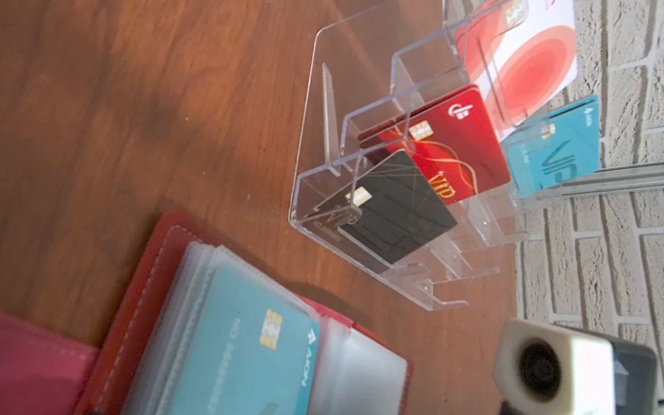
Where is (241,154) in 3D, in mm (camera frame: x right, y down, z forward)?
(-36, -19, 149)

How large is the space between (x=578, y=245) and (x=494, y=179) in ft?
2.252

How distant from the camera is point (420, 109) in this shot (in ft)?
0.559

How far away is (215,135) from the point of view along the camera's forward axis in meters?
0.138

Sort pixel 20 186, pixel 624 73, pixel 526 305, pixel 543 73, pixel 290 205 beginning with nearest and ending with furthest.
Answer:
pixel 20 186
pixel 290 205
pixel 543 73
pixel 624 73
pixel 526 305

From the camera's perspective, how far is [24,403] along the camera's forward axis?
81mm

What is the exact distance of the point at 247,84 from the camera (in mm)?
156

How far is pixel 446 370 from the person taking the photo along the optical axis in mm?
352

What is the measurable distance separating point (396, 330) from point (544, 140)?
0.149m

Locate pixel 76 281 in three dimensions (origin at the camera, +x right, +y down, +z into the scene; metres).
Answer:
(-0.065, 0.017, 0.093)

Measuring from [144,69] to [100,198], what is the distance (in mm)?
41

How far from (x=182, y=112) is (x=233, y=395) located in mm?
85

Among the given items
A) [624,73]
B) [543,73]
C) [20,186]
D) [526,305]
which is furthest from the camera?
[526,305]

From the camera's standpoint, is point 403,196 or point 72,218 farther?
point 403,196

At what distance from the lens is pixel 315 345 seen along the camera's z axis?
145 millimetres

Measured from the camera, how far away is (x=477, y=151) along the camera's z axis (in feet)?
0.650

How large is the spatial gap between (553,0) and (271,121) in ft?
0.452

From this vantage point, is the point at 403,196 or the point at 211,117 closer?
the point at 211,117

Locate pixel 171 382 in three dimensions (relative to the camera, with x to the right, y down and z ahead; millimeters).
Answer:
(-41, 42, 96)

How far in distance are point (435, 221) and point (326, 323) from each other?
3.31 inches

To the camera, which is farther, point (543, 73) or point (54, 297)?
point (543, 73)

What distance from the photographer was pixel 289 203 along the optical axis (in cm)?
17.3

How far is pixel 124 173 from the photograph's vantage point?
0.351 ft
